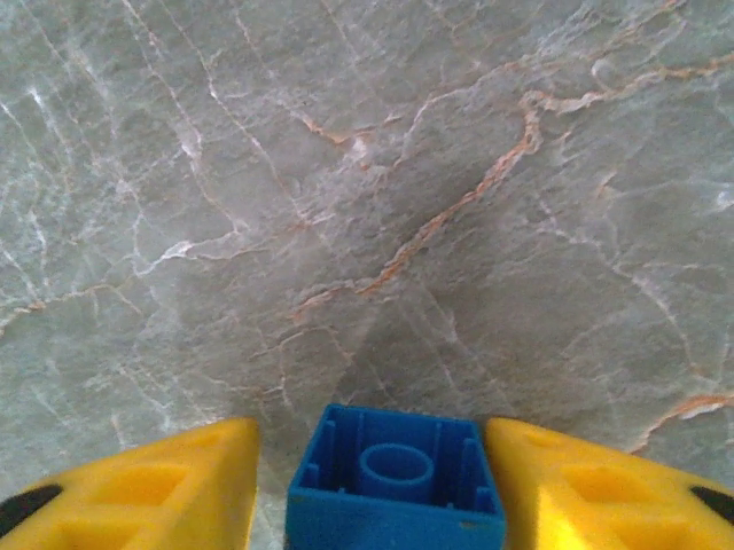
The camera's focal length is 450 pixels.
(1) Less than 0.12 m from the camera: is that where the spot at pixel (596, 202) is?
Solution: yes
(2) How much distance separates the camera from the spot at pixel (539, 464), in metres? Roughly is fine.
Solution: Looks like 0.07 m.
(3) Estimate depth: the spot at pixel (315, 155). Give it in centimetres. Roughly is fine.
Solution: Close to 9 cm.
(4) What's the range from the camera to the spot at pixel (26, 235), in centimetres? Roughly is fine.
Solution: Maybe 10 cm.
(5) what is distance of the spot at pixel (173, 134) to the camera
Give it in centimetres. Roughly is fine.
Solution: The spot at pixel (173, 134) sits about 9 cm away.
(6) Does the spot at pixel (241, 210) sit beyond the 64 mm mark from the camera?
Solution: yes
